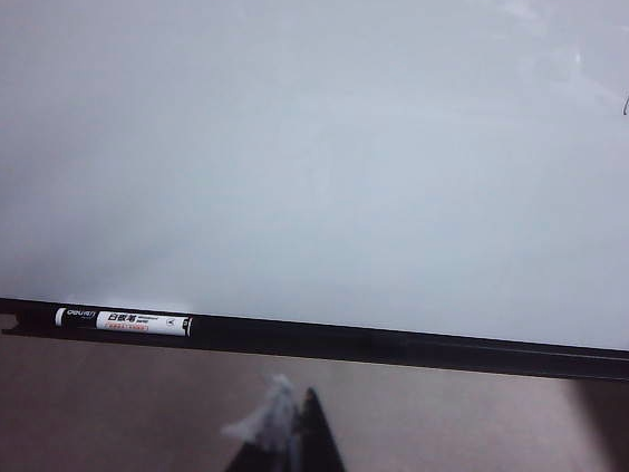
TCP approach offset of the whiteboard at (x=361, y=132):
295 mm
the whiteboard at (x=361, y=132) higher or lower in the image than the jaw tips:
higher
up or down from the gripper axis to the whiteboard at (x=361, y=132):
down
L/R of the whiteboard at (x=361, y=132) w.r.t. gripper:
right
